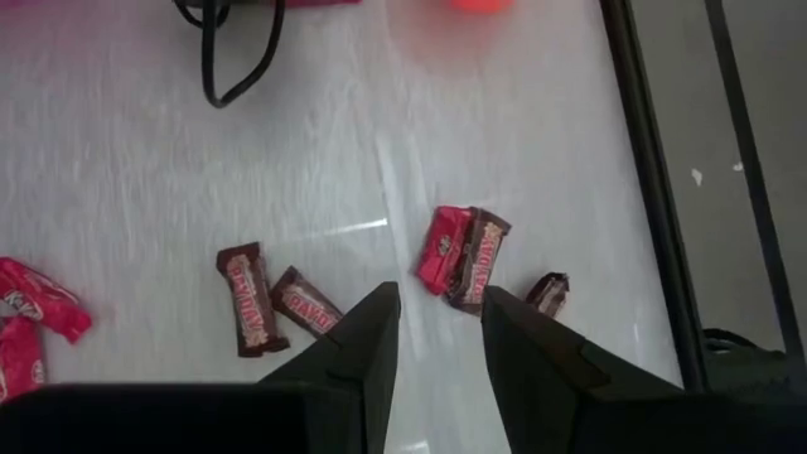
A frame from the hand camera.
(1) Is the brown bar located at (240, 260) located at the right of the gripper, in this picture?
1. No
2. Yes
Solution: 1
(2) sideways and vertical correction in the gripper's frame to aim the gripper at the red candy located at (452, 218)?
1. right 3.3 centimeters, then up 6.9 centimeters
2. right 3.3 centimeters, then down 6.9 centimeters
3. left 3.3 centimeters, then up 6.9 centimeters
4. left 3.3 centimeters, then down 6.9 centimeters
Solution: 2
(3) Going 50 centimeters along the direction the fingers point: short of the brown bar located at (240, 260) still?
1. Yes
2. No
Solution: 2
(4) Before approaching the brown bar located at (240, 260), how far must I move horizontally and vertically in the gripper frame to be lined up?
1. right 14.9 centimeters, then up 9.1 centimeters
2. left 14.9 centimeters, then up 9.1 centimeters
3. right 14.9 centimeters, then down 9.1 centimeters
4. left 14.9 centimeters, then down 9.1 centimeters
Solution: 4
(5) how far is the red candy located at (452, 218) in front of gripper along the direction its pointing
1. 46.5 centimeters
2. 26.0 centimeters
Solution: 2
